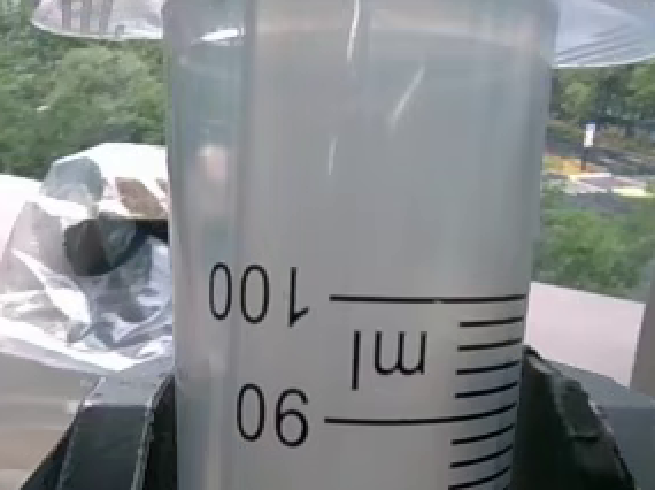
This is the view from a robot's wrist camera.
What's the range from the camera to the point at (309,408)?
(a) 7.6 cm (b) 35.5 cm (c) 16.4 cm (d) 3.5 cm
a
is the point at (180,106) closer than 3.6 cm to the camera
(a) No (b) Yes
a
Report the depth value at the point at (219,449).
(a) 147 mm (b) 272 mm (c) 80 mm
c
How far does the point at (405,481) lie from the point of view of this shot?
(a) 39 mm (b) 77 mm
b
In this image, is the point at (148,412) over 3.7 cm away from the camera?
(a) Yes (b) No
a
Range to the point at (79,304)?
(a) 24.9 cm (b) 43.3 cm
b
